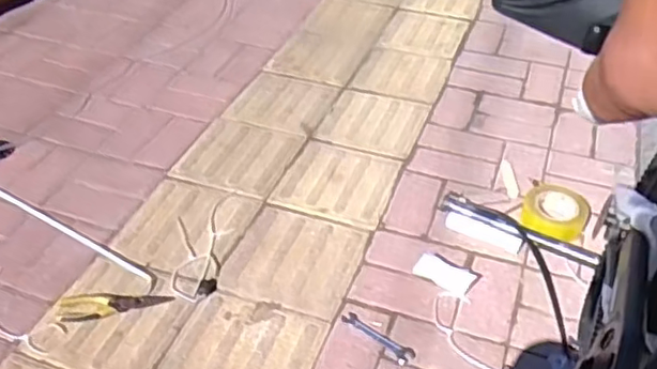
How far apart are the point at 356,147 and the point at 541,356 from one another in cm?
63.0

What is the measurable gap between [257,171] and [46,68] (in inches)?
25.43

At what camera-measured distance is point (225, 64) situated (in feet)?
5.72

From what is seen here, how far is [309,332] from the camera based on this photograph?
114.9cm

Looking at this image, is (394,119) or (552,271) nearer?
(552,271)

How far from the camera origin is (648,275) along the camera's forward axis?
820mm

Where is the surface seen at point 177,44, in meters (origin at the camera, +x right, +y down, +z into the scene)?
(-0.409, -0.379, 1.786)

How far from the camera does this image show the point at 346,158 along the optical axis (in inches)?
58.42

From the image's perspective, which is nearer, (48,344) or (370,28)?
(48,344)

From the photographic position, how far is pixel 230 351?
3.667ft

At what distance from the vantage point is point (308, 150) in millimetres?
1502

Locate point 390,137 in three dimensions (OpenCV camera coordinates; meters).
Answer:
(0.143, -0.110, 1.538)

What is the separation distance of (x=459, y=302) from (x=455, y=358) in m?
0.12

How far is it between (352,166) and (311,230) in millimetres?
214

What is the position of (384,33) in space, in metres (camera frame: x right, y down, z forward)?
(0.159, -0.428, 1.872)

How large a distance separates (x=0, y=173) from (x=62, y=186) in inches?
6.14

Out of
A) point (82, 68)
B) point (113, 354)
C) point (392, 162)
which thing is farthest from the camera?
point (82, 68)

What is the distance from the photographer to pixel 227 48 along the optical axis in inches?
70.25

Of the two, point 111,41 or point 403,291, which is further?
point 111,41

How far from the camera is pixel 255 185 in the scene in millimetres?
1421

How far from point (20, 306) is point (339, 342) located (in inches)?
23.00

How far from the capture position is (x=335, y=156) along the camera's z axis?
148.9cm

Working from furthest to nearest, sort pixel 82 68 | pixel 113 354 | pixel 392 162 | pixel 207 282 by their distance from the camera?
pixel 82 68 → pixel 392 162 → pixel 207 282 → pixel 113 354
